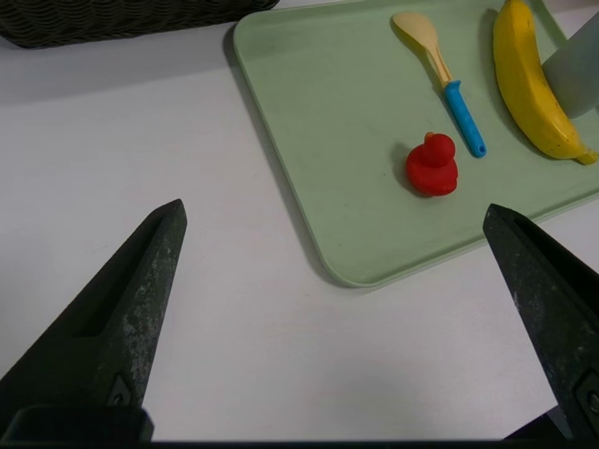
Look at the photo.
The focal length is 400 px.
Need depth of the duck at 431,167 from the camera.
33.9 cm

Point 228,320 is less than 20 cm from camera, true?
No

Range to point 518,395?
31.5 cm

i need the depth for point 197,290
28.9 cm

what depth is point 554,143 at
38.3 cm

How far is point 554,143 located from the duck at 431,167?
14.4 cm

